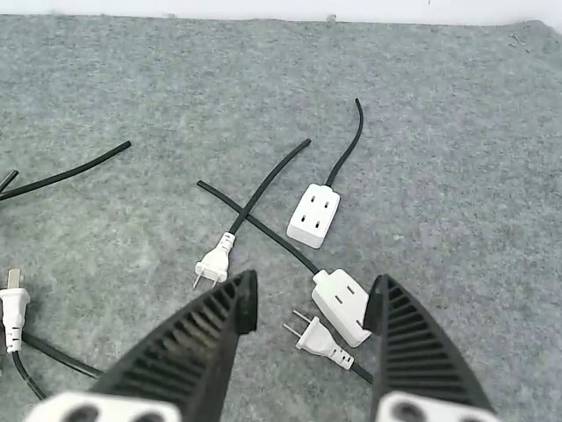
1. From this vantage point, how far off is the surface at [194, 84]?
~0.400m
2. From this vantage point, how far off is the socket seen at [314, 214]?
~0.309m
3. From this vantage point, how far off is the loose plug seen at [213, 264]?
~0.289m
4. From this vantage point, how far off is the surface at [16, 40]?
~0.406m
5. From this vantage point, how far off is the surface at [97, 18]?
~0.438m
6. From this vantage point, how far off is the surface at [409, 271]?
~0.317m
